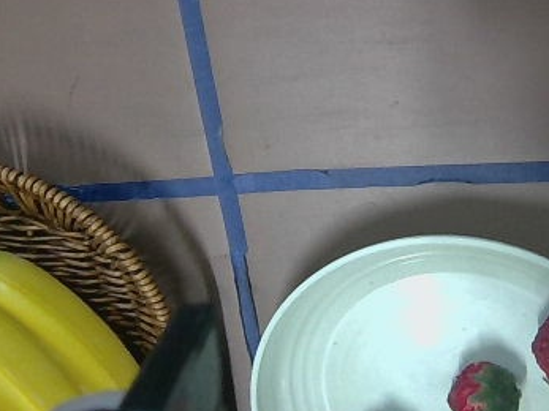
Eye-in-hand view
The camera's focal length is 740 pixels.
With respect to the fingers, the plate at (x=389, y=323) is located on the left.
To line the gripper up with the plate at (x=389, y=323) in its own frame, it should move 1.4 centimeters left and 8.8 centimeters down.
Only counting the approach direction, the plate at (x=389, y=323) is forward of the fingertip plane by 18.1 centimeters.
